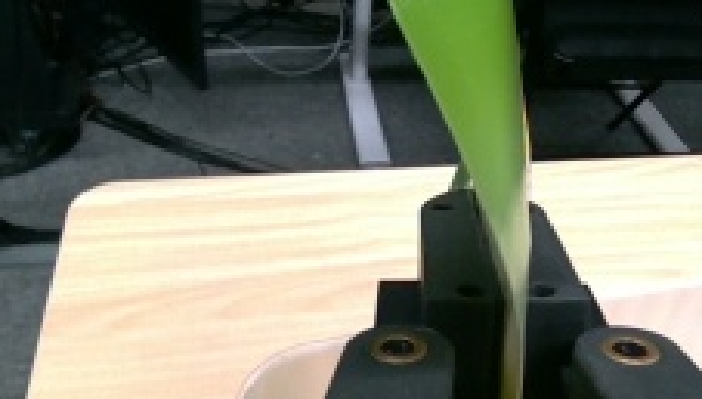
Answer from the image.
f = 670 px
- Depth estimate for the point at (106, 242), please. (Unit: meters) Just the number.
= 0.381
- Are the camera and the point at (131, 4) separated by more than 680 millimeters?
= Yes.
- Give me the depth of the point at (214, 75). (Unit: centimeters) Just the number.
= 181.2
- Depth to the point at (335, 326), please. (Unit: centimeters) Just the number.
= 33.7
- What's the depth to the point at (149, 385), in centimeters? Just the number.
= 30.8
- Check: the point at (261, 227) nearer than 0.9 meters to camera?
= Yes.
